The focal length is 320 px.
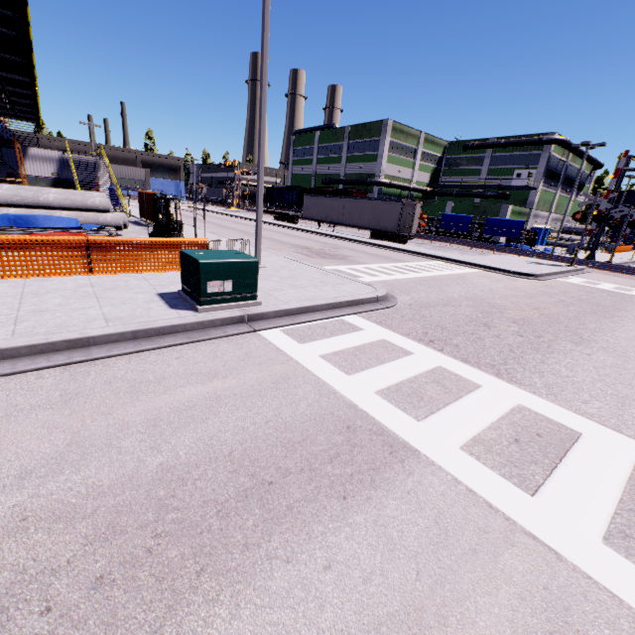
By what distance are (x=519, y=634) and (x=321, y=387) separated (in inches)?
127

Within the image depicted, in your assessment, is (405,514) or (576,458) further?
(576,458)

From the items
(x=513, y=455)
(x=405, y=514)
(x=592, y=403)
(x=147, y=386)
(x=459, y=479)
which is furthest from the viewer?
(x=592, y=403)

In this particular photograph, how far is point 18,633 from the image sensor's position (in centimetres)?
195

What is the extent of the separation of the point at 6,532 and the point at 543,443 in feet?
18.6

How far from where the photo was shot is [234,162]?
200ft

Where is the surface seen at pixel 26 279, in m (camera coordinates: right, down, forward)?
(-7.10, -0.93, 7.74)

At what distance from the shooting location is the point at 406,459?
3643 mm

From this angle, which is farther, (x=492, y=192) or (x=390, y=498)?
(x=492, y=192)

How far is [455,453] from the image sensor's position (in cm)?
381

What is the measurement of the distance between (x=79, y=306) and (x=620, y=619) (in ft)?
27.9

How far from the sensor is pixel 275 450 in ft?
11.7

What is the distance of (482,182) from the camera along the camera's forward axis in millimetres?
48375

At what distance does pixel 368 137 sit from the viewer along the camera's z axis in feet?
159

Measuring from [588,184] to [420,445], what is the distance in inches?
3105

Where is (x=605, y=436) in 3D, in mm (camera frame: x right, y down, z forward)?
(4036, 1660, 4445)

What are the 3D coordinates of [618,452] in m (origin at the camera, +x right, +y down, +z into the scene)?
(3.92, 1.76, 4.13)

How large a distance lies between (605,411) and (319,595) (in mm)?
5392

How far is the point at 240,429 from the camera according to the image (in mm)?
3857

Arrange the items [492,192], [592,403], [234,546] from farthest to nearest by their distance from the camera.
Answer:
[492,192], [592,403], [234,546]

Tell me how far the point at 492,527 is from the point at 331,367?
10.3ft

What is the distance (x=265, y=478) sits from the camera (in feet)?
10.5
